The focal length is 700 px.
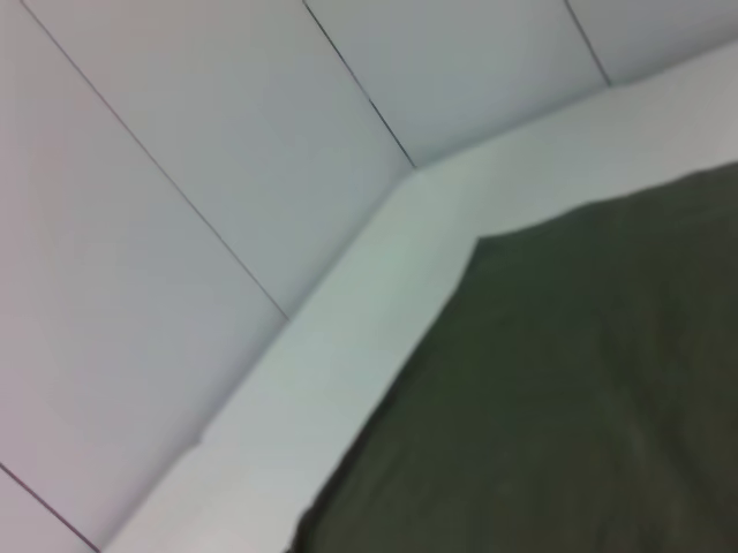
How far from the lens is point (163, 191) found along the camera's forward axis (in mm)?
917

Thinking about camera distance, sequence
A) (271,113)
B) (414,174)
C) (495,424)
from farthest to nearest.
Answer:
(414,174) > (271,113) > (495,424)

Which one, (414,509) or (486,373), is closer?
(414,509)

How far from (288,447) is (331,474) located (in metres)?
0.110

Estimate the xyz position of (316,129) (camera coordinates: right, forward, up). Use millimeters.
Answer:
(-93, 1101, 236)

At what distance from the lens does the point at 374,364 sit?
2.357 feet

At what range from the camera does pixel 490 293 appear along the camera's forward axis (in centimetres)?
67.9

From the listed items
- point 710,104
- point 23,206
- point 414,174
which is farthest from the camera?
point 414,174

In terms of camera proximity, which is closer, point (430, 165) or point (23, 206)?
point (23, 206)

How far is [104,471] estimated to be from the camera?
825 millimetres

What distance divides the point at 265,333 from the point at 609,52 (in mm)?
592

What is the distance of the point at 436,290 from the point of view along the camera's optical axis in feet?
2.509

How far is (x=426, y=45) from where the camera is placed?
104.3cm

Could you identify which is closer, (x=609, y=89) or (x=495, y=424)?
(x=495, y=424)

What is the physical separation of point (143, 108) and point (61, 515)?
50.4 centimetres

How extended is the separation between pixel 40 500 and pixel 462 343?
505 mm

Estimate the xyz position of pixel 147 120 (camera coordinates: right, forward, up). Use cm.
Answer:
(-29.7, 91.3, 20.7)

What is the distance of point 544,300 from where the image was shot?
1.997 feet

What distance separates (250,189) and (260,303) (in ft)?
0.543

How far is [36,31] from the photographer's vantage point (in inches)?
32.73

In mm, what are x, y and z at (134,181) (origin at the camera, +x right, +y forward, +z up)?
(-306, 891, 124)

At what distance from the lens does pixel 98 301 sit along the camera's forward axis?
2.767 feet

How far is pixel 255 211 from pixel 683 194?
595 mm
